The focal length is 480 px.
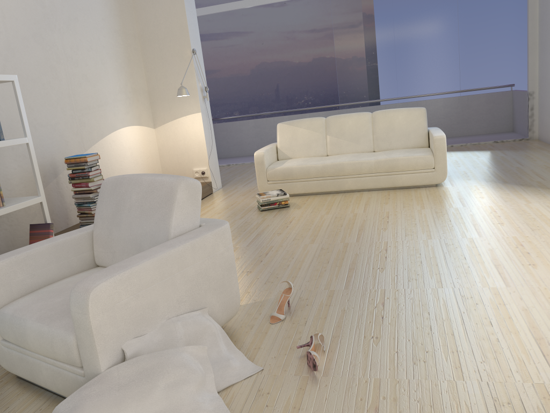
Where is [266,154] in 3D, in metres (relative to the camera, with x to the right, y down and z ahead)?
(-0.11, -0.63, 5.69)

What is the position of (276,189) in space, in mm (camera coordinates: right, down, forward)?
(16, -201, 5672)

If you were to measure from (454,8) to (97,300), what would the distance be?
7.62 m

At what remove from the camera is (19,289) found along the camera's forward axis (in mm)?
2311

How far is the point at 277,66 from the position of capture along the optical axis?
13.5m

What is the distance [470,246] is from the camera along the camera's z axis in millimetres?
3321

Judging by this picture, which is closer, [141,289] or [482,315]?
[141,289]

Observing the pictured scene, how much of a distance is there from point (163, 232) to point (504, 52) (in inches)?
283

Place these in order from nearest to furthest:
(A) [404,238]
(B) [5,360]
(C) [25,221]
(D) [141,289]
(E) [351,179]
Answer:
(D) [141,289], (B) [5,360], (A) [404,238], (C) [25,221], (E) [351,179]

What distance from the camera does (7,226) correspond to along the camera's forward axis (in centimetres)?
398

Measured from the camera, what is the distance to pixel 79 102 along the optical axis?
497 centimetres

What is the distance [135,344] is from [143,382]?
194 millimetres

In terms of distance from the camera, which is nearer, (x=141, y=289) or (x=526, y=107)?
(x=141, y=289)

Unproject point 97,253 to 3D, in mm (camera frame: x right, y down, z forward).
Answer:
(-964, 252, 2588)

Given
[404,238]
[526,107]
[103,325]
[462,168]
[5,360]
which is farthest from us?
[526,107]

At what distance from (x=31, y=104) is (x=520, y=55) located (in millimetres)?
7017

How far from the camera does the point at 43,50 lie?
451cm

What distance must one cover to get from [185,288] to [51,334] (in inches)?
22.2

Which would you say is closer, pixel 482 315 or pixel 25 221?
pixel 482 315

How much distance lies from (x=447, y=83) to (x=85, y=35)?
5605 millimetres

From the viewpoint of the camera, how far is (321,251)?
3.59m

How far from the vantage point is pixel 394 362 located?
2050 mm

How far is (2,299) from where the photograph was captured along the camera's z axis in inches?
88.6
